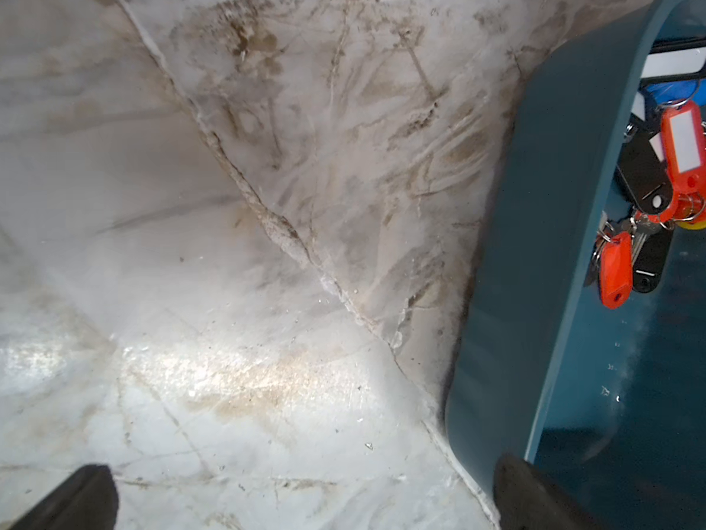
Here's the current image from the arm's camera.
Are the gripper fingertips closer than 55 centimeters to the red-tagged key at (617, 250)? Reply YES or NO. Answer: YES.
